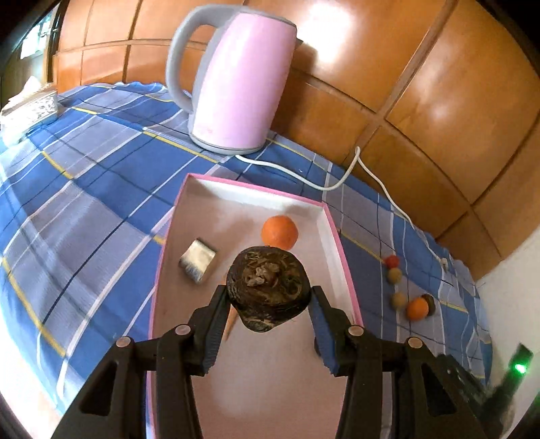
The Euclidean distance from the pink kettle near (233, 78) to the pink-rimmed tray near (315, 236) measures 25 cm.
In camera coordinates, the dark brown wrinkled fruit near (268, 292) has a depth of 10 cm.
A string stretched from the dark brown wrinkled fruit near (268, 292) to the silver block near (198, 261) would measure 8 cm.
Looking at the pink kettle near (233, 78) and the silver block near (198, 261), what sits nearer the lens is the silver block.
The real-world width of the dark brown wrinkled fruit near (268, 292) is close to 4 cm.
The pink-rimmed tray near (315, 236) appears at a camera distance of 27 cm.
